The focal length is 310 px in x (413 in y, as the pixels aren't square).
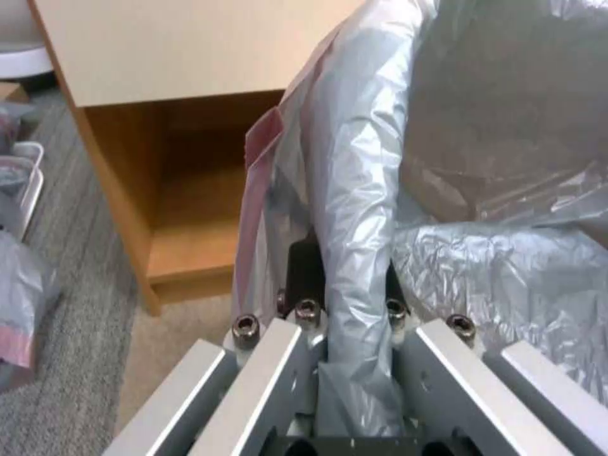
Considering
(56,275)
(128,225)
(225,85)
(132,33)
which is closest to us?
(132,33)

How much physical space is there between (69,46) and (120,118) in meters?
0.141

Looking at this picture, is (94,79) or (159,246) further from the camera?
(159,246)

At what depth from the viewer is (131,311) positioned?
49.1 centimetres

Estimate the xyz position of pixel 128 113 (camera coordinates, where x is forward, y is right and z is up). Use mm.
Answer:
(420, -241, 118)

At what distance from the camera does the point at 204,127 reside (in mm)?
657

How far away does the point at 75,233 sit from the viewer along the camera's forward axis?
1.867 feet

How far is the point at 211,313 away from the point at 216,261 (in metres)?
0.073

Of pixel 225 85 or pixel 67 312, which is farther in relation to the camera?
pixel 67 312

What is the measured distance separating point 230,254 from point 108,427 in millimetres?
229

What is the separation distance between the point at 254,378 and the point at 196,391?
0.60 inches

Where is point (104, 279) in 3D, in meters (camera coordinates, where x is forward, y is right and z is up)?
(0.519, -0.339, -0.065)

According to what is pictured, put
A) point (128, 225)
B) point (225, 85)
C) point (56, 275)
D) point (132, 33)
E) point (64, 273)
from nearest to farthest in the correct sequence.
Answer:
point (132, 33)
point (225, 85)
point (128, 225)
point (56, 275)
point (64, 273)

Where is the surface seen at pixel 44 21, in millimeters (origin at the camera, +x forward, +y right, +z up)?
(244, -208, 125)

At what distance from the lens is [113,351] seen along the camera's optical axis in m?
0.454

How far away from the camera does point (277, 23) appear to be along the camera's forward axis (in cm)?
27.6

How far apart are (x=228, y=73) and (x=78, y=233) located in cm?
46.0

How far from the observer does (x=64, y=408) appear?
407 mm

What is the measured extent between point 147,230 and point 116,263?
13.1 cm

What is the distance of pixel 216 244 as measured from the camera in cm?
48.1

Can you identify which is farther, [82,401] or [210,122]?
[210,122]

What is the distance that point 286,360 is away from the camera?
80mm

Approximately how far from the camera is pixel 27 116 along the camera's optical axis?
75.4 cm
